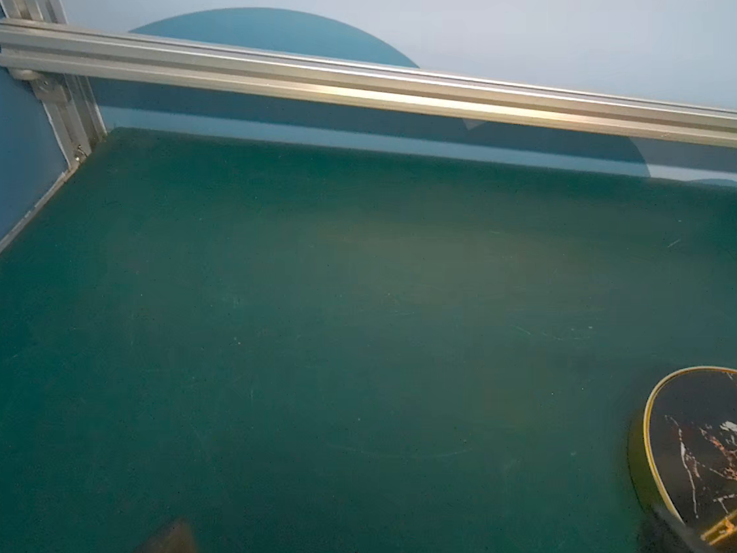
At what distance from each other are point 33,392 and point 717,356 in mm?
445

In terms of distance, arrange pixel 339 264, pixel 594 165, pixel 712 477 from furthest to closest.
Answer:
pixel 594 165 > pixel 339 264 > pixel 712 477

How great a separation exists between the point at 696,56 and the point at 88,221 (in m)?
0.586

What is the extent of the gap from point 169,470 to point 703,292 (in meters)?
0.412

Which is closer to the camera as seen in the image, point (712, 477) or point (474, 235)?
point (712, 477)

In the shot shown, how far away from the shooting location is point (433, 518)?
22.1 cm

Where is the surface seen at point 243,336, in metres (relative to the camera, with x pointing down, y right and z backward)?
(0.037, -0.079, -0.295)

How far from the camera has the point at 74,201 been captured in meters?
0.381

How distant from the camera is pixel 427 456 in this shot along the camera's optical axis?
0.796 feet

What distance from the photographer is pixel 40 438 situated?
0.805 ft

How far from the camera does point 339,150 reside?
0.466 meters

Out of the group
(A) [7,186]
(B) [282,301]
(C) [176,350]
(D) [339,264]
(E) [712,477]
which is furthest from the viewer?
(A) [7,186]

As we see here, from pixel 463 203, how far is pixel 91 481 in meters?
0.331

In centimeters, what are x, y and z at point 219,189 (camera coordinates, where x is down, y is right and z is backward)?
(-7.0, -12.8, -40.3)

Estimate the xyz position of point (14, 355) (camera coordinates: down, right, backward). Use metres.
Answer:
(0.043, -0.204, -0.280)

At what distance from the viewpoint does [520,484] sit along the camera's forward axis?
0.233 meters

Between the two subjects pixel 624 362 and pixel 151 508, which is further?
pixel 624 362

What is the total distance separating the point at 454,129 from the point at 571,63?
0.136m

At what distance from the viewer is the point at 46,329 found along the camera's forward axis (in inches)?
11.56

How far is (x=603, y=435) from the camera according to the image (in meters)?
0.255

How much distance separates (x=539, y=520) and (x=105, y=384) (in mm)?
249

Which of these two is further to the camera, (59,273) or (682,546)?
(59,273)

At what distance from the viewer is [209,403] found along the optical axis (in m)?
0.261
